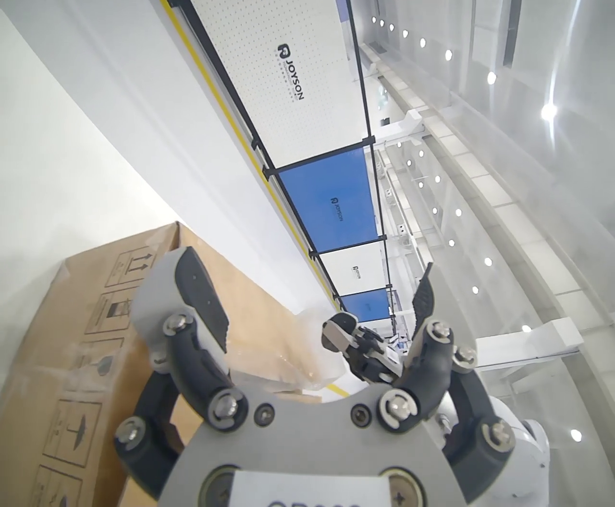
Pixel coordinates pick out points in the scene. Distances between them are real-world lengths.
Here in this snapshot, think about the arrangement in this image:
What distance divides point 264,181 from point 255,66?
3.205 ft

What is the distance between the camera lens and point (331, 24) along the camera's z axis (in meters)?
1.547

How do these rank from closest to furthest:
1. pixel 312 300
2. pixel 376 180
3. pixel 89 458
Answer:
pixel 89 458 → pixel 376 180 → pixel 312 300

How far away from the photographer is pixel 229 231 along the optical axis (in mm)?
1650

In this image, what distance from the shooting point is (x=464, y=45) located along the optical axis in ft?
14.905

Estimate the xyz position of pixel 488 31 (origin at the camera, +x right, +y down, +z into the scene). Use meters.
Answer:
(3.372, -4.303, 3.921)

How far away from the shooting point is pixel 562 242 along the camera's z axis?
12.960 feet

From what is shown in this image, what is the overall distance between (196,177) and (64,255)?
4.416ft

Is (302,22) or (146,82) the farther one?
(302,22)

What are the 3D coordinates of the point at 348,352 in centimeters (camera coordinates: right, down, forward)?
(5.0, 14.2, 32.6)

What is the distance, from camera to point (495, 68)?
13.721 ft

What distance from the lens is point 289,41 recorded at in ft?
5.298

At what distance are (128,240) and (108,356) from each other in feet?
0.327

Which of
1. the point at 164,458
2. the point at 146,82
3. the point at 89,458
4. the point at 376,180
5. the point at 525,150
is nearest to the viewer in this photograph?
the point at 164,458

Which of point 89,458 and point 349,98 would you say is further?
point 349,98

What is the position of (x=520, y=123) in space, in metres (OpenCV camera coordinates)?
(4.026, -2.553, 4.154)

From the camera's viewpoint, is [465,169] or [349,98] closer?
[349,98]

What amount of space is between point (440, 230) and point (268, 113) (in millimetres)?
6090

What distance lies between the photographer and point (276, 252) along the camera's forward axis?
240.0 centimetres

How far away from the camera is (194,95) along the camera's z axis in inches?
59.34

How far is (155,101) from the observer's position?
1.177 meters

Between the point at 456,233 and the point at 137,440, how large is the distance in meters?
7.171

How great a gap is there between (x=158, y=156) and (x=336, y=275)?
125.28 inches
